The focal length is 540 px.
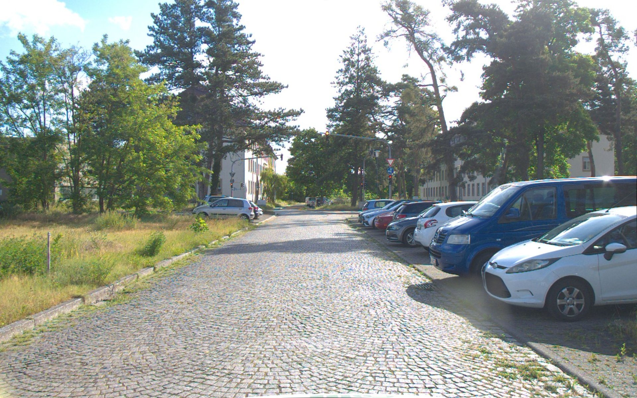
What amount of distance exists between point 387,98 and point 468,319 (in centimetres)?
6697

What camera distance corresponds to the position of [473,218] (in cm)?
1008

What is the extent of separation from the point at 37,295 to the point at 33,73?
27.6m

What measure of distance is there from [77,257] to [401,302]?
7160mm

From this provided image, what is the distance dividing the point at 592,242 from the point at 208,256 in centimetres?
1000

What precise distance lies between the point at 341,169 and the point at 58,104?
48.3 metres

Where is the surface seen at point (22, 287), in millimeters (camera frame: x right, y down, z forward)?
(-4796, 1390, 8531)

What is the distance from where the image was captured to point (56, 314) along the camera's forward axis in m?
7.30

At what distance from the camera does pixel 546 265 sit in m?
7.35

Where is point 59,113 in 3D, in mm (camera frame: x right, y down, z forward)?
(-16577, -4919, 33615)

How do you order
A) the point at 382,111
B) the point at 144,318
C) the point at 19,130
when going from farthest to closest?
1. the point at 382,111
2. the point at 19,130
3. the point at 144,318

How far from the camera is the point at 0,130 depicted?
28.7 metres

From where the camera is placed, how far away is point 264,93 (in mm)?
54627

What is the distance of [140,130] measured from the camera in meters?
29.3

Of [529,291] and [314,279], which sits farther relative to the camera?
[314,279]

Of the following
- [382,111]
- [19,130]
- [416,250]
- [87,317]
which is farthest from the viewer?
[382,111]

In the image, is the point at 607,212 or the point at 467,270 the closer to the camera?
the point at 607,212

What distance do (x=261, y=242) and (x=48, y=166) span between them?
15322 mm

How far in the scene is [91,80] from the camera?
29.6m

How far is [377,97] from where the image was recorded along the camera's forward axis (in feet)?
238

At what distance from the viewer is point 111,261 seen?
1129cm

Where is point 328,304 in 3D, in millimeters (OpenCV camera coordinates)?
(74, 1528, 7892)

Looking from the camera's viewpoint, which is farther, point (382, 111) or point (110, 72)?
point (382, 111)
